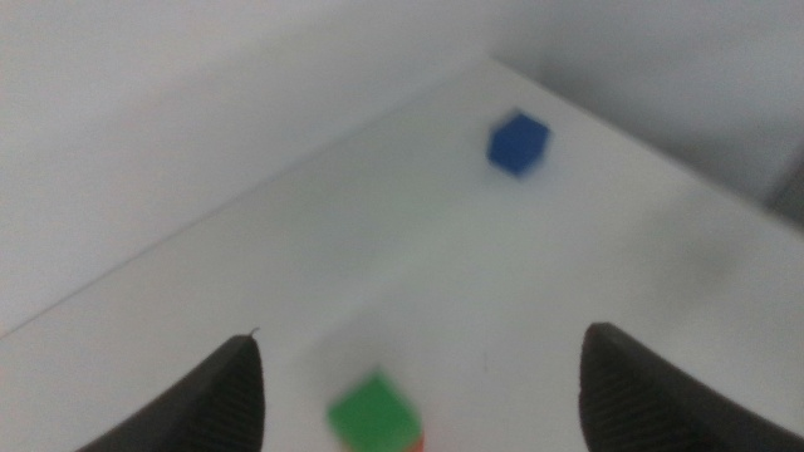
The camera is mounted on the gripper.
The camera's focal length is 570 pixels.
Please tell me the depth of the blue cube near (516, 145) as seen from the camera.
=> 25.6in.
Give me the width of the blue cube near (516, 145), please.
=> 2.5in.
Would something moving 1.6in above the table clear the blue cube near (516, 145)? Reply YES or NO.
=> NO.
